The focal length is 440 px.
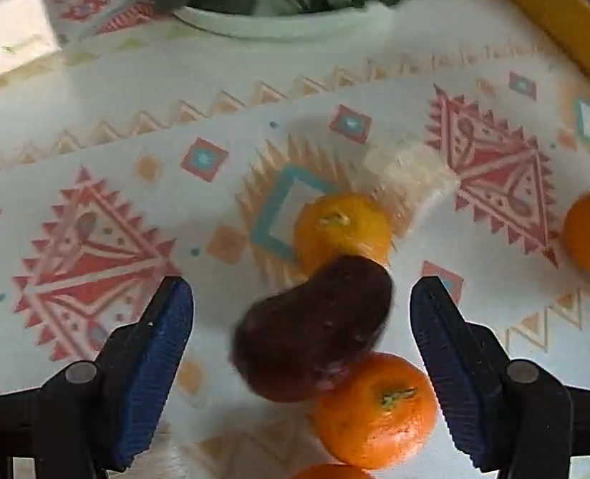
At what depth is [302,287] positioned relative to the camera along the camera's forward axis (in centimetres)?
12.0

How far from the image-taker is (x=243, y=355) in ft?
0.361

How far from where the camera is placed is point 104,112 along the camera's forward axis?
0.205 m

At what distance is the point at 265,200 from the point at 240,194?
1.1 centimetres

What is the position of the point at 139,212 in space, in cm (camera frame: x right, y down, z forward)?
(-6.5, -1.0, 17.8)

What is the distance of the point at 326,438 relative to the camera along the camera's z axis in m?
0.117

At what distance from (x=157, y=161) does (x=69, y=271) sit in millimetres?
64

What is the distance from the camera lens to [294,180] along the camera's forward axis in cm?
18.8

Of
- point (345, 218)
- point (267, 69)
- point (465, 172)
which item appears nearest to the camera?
point (345, 218)

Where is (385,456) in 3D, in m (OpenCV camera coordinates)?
(0.025, 0.063, 0.114)

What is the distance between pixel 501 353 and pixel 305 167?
0.128m

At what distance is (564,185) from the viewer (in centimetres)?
19.0

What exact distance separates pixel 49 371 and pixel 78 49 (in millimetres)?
192

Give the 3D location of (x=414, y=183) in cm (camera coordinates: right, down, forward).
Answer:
(4.1, -1.9, 14.8)

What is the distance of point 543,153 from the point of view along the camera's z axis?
0.199 m

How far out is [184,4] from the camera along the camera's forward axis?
0.695ft

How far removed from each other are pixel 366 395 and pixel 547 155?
16.2cm

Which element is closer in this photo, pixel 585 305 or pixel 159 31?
pixel 585 305

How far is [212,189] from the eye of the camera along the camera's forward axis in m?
0.185

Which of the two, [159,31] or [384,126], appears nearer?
[384,126]

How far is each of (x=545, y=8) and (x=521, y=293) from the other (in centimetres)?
21.5

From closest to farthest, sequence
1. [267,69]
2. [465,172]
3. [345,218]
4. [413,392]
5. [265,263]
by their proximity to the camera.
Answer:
1. [413,392]
2. [345,218]
3. [265,263]
4. [465,172]
5. [267,69]

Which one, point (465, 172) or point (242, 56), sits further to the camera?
point (242, 56)
